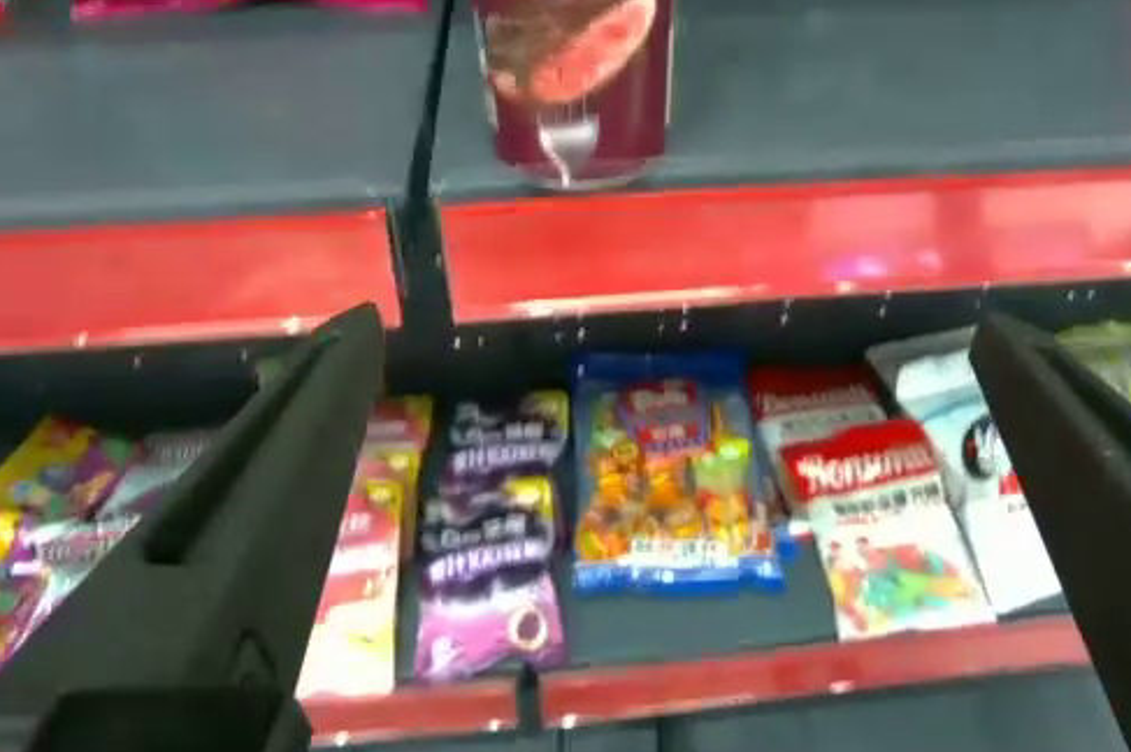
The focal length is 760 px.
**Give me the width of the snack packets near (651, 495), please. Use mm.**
My estimate is 154 millimeters.

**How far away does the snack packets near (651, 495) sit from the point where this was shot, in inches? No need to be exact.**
Maybe 24 inches.

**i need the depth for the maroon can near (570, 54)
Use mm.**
Roughly 228 millimeters from the viewpoint.

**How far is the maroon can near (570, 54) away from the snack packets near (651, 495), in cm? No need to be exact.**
The distance is about 44 centimeters.

